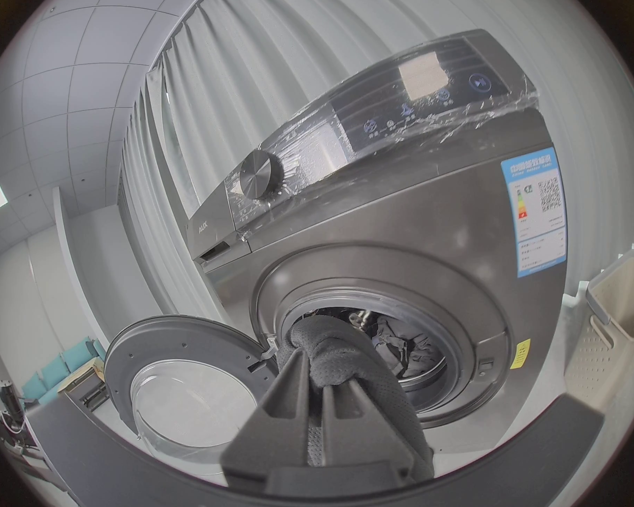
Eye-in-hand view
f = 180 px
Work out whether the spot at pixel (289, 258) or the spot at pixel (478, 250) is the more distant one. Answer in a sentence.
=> Of the pair the spot at pixel (289, 258) and the spot at pixel (478, 250), the one farther out is the spot at pixel (289, 258).
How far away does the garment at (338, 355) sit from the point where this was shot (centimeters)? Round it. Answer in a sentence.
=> The range from the camera to the garment at (338, 355) is 7 cm.
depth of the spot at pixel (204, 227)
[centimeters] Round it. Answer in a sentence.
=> The depth at the spot at pixel (204, 227) is 30 cm.
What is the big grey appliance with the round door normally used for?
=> Washing clothes
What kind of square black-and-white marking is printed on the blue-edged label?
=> A QR code
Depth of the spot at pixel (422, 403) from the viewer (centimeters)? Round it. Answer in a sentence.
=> From the viewpoint of this photo, the spot at pixel (422, 403) is 24 cm away.
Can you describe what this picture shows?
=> A gripper holds a dark grey piece of fabric at the open door of a grey front-loading washing machine, with pale curtains behind it.
